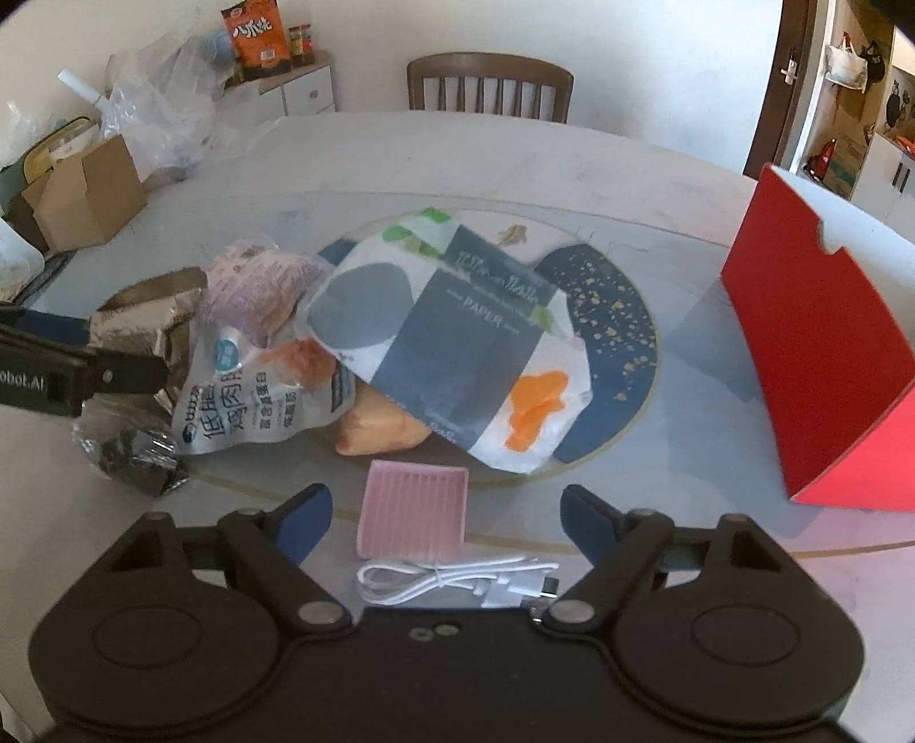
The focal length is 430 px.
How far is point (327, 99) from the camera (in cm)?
100.8
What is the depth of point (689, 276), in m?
0.290
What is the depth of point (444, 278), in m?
0.151
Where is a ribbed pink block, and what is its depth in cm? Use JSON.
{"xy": [414, 506], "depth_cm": 17.4}
